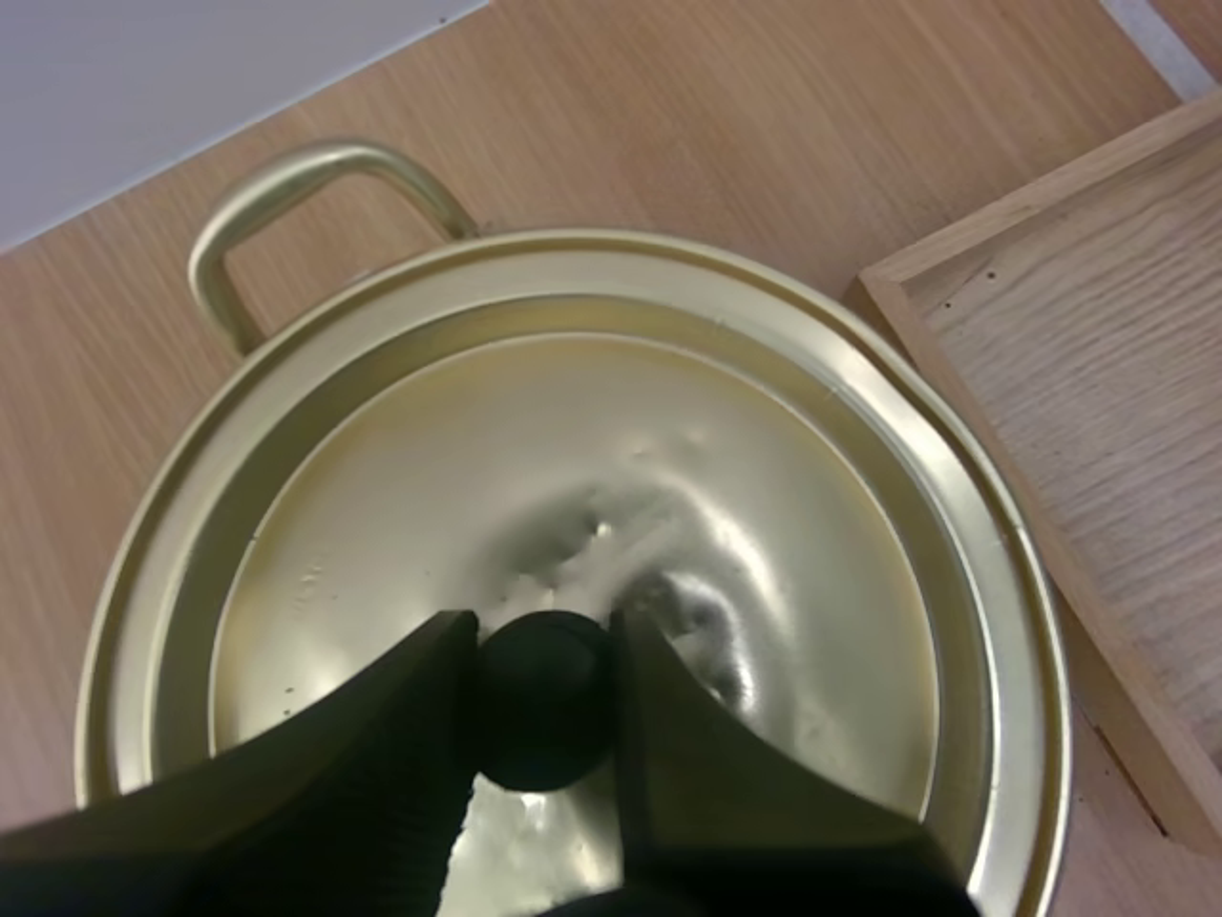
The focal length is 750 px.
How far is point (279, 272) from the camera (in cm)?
23.1
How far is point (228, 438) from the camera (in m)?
0.139
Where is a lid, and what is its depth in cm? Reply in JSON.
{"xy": [802, 497], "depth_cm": 13.7}
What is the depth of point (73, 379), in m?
0.228
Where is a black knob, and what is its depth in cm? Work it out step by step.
Location: (548, 705)
Edges: (544, 612), (544, 791)
Span in the image = 791 - 612 = 179 px
Physical span: about 2.7 cm
Distance from the camera = focal length * physical span / span in the image = 750 * 2.7 / 179 = 11.3 cm
